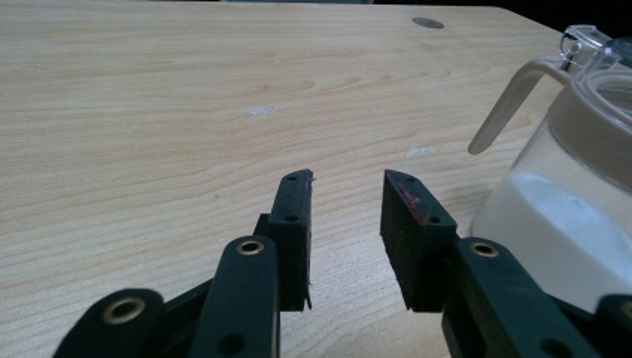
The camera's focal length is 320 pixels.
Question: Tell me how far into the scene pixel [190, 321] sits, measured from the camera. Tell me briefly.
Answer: Looks like 0.063 meters.

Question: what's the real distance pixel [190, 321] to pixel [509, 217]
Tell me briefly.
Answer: About 0.157 meters, straight-line.

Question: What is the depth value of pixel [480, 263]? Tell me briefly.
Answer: It's 0.064 meters away.

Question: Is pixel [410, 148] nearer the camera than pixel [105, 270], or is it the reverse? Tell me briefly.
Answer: Closer: pixel [105, 270]

